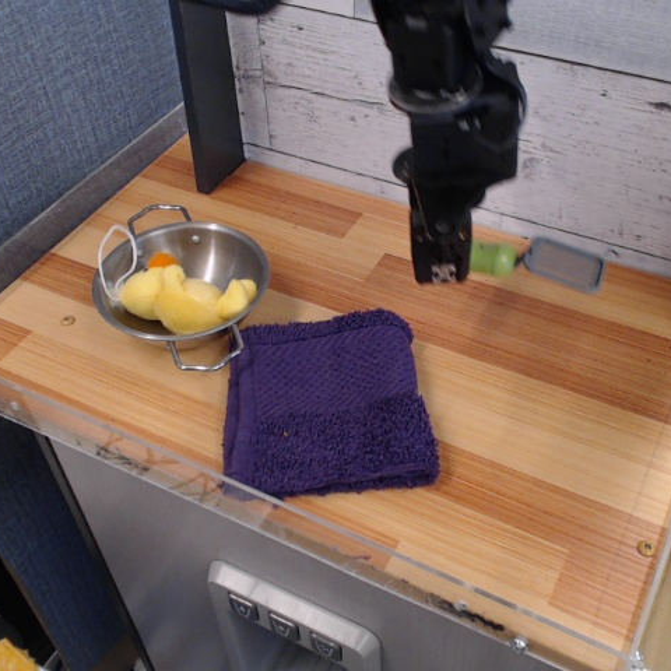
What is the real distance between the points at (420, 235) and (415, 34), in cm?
9.4
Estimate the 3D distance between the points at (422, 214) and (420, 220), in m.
0.004
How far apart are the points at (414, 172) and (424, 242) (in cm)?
3.3
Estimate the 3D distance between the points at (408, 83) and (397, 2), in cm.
3.2
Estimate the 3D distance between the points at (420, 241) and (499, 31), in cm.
9.8
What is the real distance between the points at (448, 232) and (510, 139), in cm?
5.0
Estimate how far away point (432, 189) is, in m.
0.384
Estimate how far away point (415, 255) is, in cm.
40.7
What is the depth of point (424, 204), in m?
0.379
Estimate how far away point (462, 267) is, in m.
0.425
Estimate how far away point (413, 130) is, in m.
0.366
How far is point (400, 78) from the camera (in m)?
0.355
